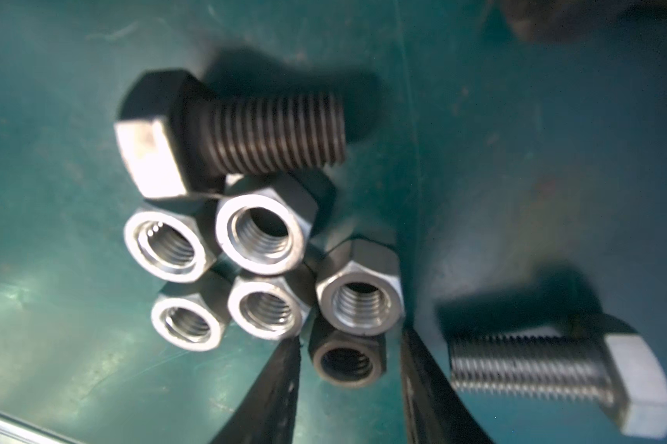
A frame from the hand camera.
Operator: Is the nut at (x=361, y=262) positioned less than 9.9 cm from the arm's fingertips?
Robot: Yes.
